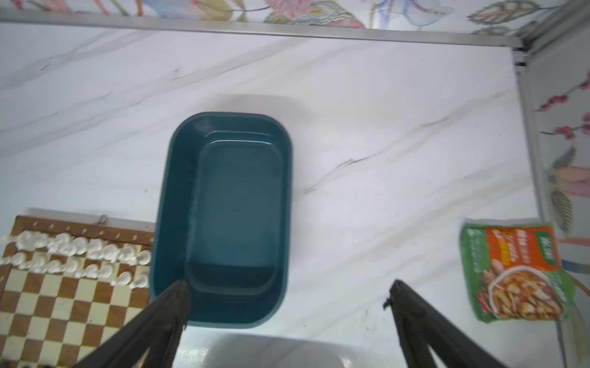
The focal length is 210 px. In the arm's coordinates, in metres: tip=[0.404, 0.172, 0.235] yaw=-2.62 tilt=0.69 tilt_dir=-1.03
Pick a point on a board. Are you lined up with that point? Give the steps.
Board: at (63, 305)
Spot straight below the gripper: (287, 249)
Gap right in the picture ≈ -0.307 m
Gap up in the picture ≈ -0.074 m
Picture right, in the arm's axes = (cos(yaw), sin(yaw)) = (cos(-2.62), sin(-2.62)) = (-0.867, -0.498)
Picture up, in the arm's axes = (-sin(yaw), cos(yaw)) = (0.498, -0.867)
Move = gap right * picture right + gap up * picture up = -0.307 * (-0.867, -0.498) + (-0.074) * (0.498, -0.867) = (0.229, 0.217) m
Goal = tip + move = (0.404, 0.172) + (0.229, 0.217) = (0.633, 0.389) m
Length of the move = sqrt(0.229^2 + 0.217^2) = 0.315 m
Lined up (within 0.02 m)? 0.315 >= 0.02, so no
